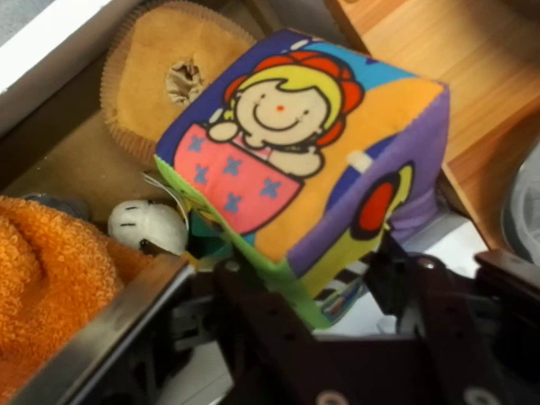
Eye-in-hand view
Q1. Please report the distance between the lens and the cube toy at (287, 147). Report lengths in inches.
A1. ~4.6 inches

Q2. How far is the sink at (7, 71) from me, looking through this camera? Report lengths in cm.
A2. ~14.6 centimeters

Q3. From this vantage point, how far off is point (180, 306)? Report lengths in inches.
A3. ~4.1 inches

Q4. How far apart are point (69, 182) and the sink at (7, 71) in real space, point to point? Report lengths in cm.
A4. ~9.2 centimeters

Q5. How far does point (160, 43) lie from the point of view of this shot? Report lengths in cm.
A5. ~17.3 centimeters

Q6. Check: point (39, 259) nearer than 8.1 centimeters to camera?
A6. no

